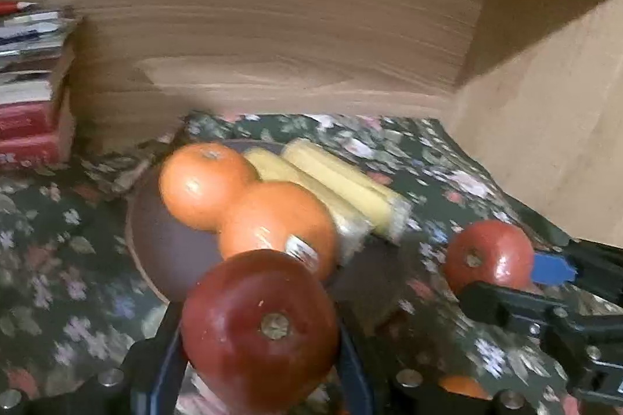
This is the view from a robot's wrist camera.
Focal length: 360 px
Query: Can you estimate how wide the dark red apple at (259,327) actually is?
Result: Around 0.043 meters, I'd say.
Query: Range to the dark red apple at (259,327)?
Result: The dark red apple at (259,327) sits about 0.087 meters away.
